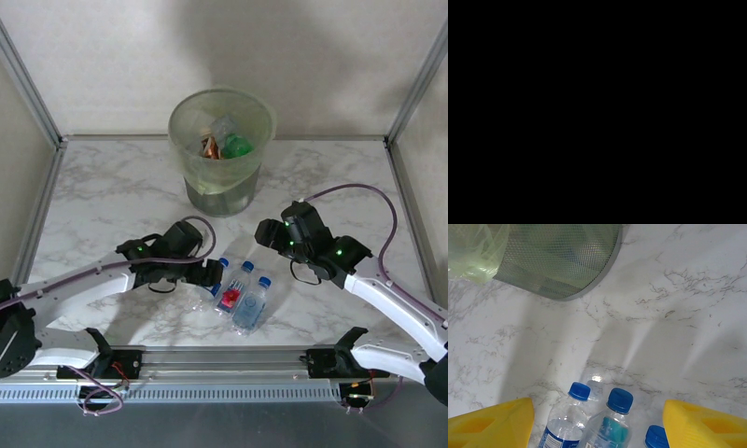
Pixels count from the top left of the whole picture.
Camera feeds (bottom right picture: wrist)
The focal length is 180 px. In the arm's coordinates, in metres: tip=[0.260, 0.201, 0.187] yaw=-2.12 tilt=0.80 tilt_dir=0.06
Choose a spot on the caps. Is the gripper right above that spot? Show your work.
Caps: pixel (620, 399)
Spot straight below the gripper: (667, 387)
Offset right in the picture ≈ -0.048 m
Offset up in the picture ≈ -0.013 m
Picture right, in the arm's axes = (cos(yaw), sin(yaw)) = (cos(-2.12), sin(-2.12)) = (-0.522, -0.853)
Picture up, in the arm's axes = (-sin(yaw), cos(yaw)) = (0.853, -0.522)
Move = offset right × picture right + offset up × picture up = -0.048 × (-0.522, -0.853) + (-0.013) × (0.853, -0.522) = (0.014, 0.048) m
Goal = tip + move = (0.260, 0.201) + (0.014, 0.048) = (0.274, 0.249) m
Length of the move = √(0.014² + 0.048²) = 0.050 m
Lined up (within 0.02 m)? 0.050 ≥ 0.02, so no
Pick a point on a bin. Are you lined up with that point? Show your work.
Bin: pixel (560, 261)
Spot straight below the gripper: (667, 387)
Offset right in the picture ≈ -0.100 m
Offset up in the picture ≈ 0.160 m
Picture right, in the arm's axes = (cos(yaw), sin(yaw)) = (cos(-2.12), sin(-2.12)) = (-0.522, -0.853)
Picture up, in the arm's axes = (-sin(yaw), cos(yaw)) = (0.853, -0.522)
Move = offset right × picture right + offset up × picture up = -0.100 × (-0.522, -0.853) + 0.160 × (0.853, -0.522) = (0.189, 0.002) m
Goal = tip + move = (0.260, 0.201) + (0.189, 0.002) = (0.449, 0.203) m
Length of the move = √(0.189² + 0.002²) = 0.189 m
Lined up (within 0.02 m)? 0.189 ≥ 0.02, so no
